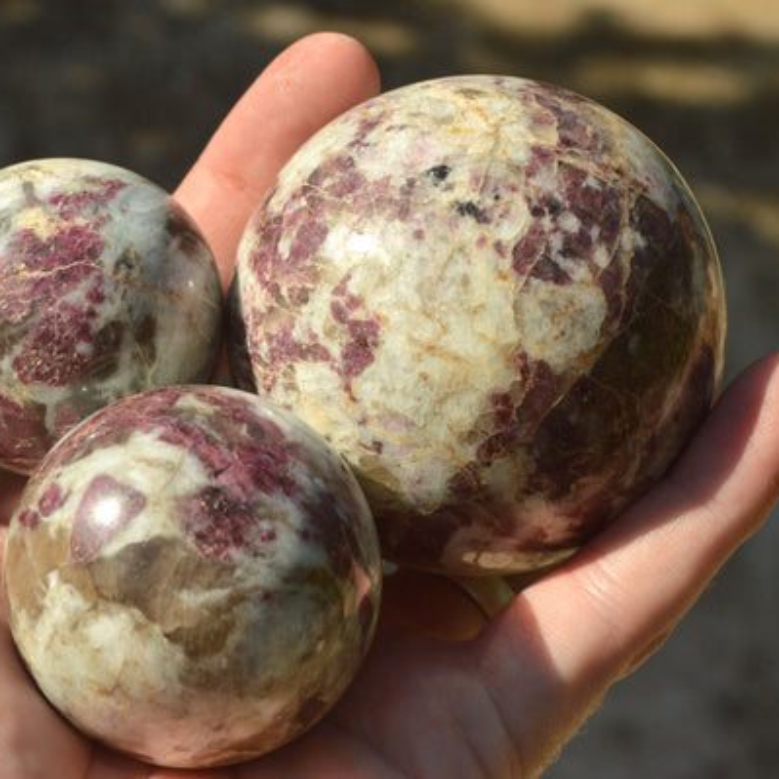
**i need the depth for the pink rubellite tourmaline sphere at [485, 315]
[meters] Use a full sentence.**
The image puts the pink rubellite tourmaline sphere at [485, 315] at a depth of 0.297 m.

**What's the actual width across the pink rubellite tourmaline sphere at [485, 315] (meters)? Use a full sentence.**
For the pink rubellite tourmaline sphere at [485, 315], the width is 0.076 m.

